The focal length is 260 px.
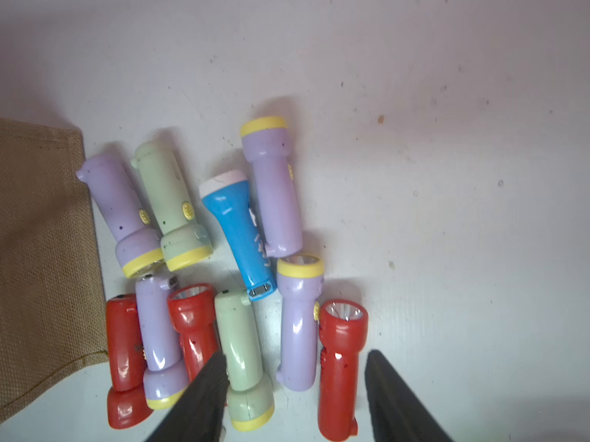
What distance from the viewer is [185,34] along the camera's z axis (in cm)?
27.6

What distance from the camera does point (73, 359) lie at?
0.905ft

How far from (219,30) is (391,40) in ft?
0.579

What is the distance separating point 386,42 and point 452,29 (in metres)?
0.063

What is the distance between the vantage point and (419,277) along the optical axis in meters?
0.261

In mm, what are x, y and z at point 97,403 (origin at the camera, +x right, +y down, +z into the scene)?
(-235, 202, 314)

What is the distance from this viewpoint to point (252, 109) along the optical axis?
271mm

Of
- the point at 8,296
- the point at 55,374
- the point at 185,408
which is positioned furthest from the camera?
the point at 55,374

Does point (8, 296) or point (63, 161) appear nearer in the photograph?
point (8, 296)

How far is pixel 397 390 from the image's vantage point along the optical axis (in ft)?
0.243

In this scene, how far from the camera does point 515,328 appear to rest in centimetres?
25.4

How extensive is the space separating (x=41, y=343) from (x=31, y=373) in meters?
0.023

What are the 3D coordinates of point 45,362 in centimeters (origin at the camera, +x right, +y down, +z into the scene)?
(-23.6, 12.5, 25.0)

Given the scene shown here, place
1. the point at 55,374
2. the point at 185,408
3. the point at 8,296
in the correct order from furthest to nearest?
the point at 55,374 → the point at 8,296 → the point at 185,408

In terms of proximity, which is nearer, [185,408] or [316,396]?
[185,408]

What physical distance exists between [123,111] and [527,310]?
461mm

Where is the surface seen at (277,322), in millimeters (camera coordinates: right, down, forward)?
(-18, 102, 281)

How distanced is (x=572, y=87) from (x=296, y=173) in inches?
10.52

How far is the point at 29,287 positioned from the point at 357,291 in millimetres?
311

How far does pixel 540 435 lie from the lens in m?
0.257

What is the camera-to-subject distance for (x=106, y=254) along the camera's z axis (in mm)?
301

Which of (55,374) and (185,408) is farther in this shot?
(55,374)

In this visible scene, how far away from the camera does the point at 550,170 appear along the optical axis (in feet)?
0.796
